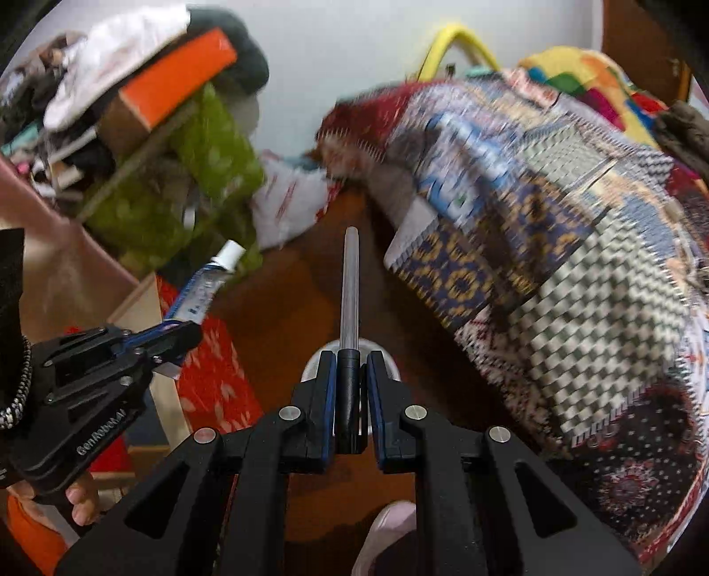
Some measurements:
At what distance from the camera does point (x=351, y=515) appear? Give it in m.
Approx. 0.506 m

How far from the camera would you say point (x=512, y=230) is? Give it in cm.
Approx. 27.1 cm

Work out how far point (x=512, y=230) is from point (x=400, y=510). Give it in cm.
Approx. 57.8 cm

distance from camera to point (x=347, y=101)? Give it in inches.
Approx. 16.1 in

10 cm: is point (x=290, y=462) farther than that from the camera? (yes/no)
No

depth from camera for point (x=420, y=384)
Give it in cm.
Approx. 63.2 cm

